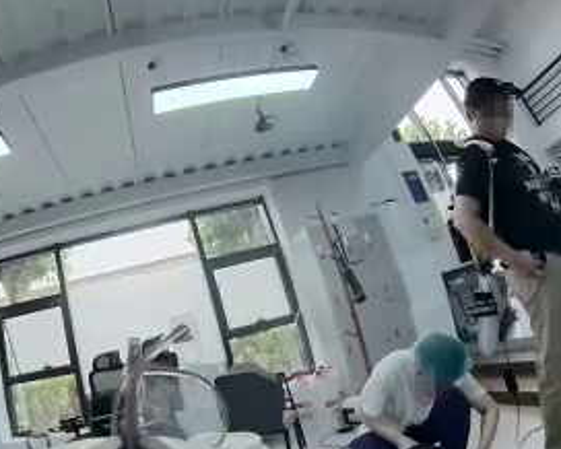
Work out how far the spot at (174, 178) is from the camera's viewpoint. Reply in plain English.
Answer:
Estimated at 3.38 m.
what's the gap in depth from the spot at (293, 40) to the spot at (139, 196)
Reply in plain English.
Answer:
Around 0.76 m deeper.
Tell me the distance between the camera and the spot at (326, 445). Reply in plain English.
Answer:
Roughly 2.14 m from the viewpoint.
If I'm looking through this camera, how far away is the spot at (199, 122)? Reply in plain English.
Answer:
It's about 2.80 m away.
